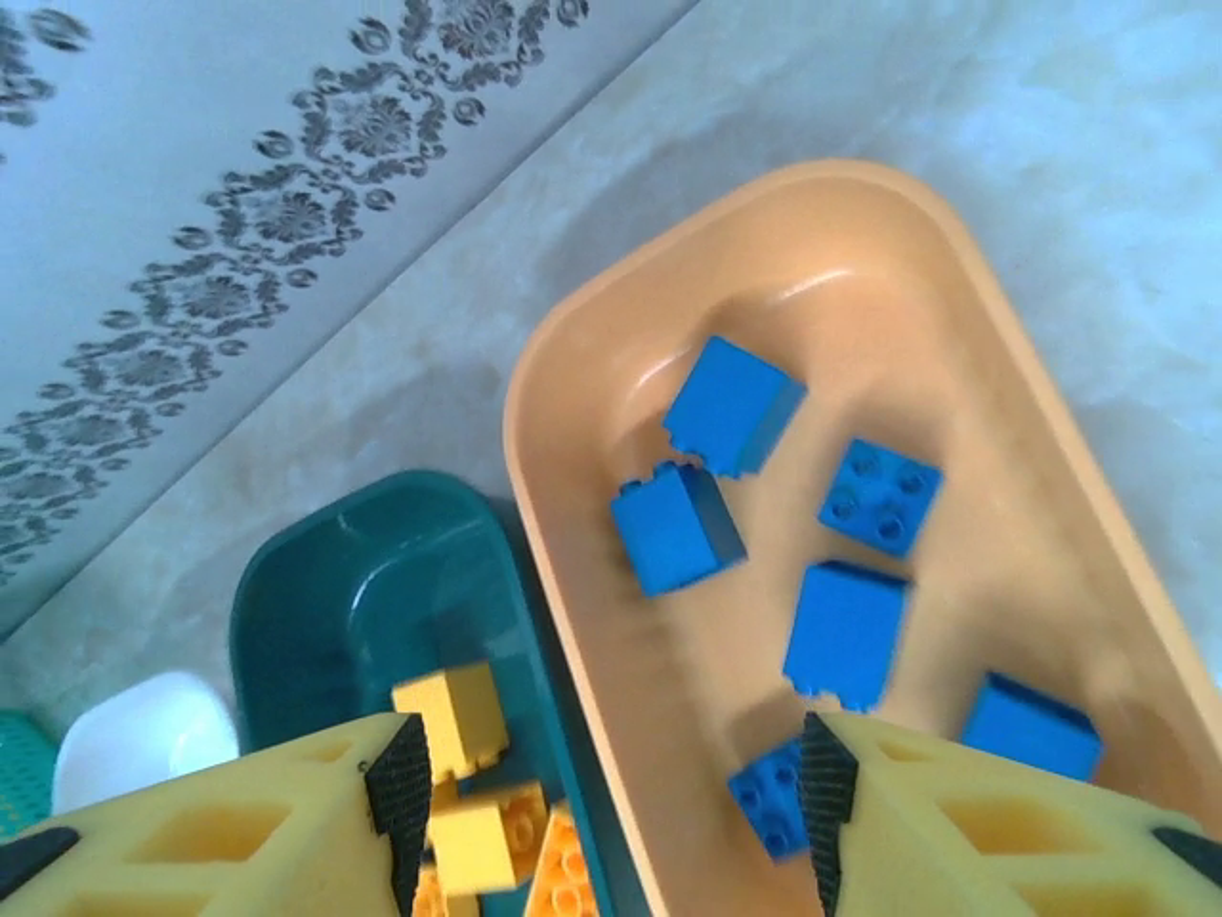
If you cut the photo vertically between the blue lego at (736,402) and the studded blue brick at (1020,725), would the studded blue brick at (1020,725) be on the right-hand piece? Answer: Yes
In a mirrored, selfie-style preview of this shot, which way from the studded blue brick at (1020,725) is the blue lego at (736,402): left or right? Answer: Right
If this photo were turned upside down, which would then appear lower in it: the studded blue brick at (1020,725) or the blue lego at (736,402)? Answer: The blue lego
